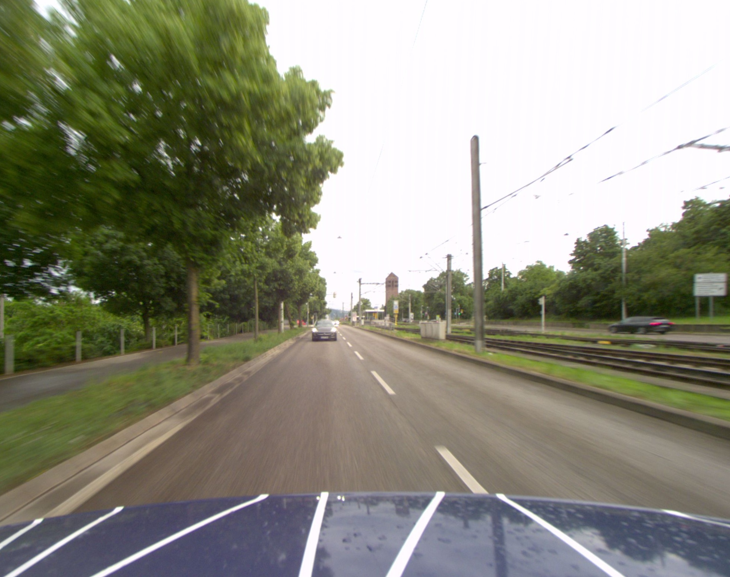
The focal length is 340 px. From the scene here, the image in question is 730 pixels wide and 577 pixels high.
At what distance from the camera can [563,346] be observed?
17.9 m

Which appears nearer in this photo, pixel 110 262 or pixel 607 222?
pixel 110 262

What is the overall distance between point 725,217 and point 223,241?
5257cm

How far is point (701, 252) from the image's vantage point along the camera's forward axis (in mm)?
42461

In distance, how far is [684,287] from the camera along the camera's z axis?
3544 cm

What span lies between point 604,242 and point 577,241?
14.9 ft

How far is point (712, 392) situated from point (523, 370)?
340 cm

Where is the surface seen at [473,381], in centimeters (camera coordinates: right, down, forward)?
(262, 234, 872)

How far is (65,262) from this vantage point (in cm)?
1050

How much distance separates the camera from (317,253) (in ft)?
127

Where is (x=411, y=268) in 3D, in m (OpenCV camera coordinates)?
(3.97, -1.77, 32.66)

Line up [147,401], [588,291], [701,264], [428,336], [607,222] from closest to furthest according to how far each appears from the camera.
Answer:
[147,401]
[428,336]
[701,264]
[588,291]
[607,222]

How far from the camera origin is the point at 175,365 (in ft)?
32.2

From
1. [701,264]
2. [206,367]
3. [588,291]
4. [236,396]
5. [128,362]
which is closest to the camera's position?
[236,396]

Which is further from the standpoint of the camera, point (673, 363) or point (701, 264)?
point (701, 264)

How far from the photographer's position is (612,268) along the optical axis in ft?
128

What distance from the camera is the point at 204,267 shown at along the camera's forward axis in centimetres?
913

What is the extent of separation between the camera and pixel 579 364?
1169 centimetres

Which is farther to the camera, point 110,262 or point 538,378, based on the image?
point 110,262

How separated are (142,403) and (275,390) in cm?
282

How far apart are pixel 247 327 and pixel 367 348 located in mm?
20289

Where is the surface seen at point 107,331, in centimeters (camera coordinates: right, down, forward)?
(-2442, 401, 2940)

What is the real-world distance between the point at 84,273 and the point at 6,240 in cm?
883
